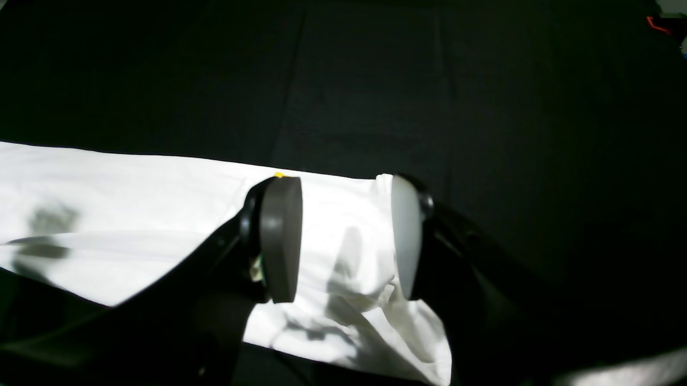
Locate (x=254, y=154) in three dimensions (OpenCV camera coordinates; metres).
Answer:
(-0.116, -0.050, 0.381)

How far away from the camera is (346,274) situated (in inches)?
10.82

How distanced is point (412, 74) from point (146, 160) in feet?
1.241

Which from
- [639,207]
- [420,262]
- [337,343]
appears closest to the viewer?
[420,262]

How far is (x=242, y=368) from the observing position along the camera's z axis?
0.289m

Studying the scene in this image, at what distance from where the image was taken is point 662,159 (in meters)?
0.378

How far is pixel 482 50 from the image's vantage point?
1.468ft

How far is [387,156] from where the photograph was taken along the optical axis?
379 millimetres

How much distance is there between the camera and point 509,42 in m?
0.455

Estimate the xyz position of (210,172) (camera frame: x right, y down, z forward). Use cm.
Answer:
(-16.7, -2.6, 36.7)

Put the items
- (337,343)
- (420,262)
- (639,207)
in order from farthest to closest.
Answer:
(639,207) > (337,343) > (420,262)

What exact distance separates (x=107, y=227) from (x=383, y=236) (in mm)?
313

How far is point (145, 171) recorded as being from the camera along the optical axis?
364mm

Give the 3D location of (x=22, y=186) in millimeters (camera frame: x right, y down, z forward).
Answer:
(-389, -8, 349)

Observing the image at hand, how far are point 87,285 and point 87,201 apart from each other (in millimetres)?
102

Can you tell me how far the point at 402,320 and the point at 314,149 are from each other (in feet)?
0.752

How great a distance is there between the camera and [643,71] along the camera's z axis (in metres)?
0.440

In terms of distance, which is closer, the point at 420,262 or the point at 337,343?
the point at 420,262

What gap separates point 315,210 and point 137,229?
8.04 inches

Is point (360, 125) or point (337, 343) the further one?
point (360, 125)

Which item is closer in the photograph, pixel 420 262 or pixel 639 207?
pixel 420 262

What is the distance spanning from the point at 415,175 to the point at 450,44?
0.236 meters

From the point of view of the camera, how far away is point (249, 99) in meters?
0.416
